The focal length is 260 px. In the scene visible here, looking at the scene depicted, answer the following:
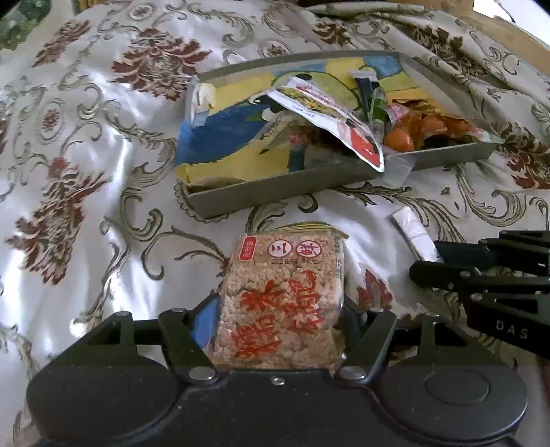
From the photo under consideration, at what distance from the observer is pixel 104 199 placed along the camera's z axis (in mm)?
197

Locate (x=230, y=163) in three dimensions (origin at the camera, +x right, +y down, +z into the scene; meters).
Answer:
(-0.047, -0.073, 0.248)

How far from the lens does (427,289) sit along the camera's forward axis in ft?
0.530

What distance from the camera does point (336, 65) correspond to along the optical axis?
0.333 meters

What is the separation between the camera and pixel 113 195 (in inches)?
8.17

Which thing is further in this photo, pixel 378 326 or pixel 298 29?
pixel 298 29

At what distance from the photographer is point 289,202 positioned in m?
0.224

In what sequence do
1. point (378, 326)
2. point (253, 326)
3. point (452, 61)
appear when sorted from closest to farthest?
point (378, 326) < point (253, 326) < point (452, 61)

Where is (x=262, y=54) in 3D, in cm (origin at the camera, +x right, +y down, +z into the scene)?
(-2.7, -31.2, 35.7)

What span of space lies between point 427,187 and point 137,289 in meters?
0.261

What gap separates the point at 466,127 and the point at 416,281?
0.612 feet

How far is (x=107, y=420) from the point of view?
36mm

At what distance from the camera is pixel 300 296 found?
0.400ft

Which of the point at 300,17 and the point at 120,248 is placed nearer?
the point at 120,248

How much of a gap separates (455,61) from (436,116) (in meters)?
0.240

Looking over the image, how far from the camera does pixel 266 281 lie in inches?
5.10

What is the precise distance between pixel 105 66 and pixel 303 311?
18.13 inches

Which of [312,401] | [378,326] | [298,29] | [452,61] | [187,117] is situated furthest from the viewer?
[298,29]

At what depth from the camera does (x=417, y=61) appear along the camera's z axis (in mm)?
306

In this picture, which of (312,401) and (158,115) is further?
(158,115)

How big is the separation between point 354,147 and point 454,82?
295 mm

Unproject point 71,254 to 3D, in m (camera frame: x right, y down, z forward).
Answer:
(-0.185, 0.016, 0.176)

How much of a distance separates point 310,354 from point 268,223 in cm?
12.9
